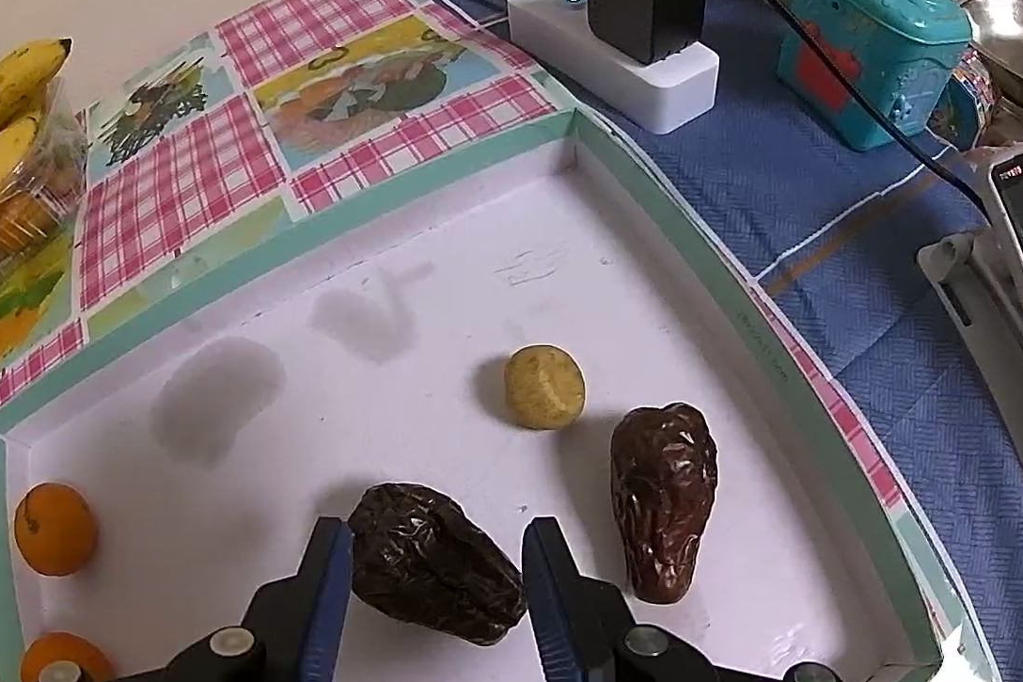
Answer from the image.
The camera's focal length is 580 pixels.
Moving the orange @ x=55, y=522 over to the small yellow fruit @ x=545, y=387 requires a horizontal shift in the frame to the right.
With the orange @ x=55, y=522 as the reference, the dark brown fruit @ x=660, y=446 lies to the right in the picture.
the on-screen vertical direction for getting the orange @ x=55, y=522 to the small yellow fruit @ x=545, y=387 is up
